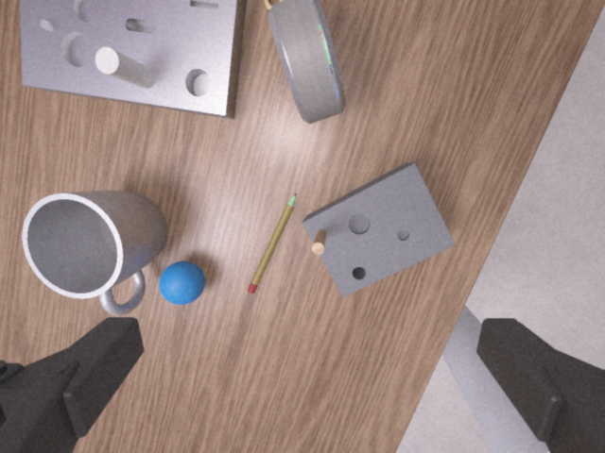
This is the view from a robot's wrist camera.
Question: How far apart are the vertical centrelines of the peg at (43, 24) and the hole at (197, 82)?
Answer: 14 centimeters

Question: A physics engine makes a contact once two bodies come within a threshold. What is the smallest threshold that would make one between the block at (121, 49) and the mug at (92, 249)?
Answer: 8 centimeters

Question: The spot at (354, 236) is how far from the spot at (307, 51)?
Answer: 14 centimeters

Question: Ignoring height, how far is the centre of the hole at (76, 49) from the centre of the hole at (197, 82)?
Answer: 11 centimeters

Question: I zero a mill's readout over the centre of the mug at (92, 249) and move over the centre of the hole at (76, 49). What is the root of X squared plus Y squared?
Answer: 17 centimeters

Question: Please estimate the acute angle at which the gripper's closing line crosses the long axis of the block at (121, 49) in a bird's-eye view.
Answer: 9 degrees

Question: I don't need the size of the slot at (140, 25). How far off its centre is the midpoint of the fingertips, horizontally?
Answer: 23 centimeters

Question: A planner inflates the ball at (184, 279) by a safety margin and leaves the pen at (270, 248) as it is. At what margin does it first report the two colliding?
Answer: 4 centimeters

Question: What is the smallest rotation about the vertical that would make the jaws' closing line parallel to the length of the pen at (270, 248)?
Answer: 65 degrees

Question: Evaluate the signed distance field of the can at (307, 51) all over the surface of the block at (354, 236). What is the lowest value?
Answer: 6 centimeters

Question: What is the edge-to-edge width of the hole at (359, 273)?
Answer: 1 centimeter

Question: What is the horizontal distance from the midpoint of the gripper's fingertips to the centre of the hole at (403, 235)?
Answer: 6 centimeters

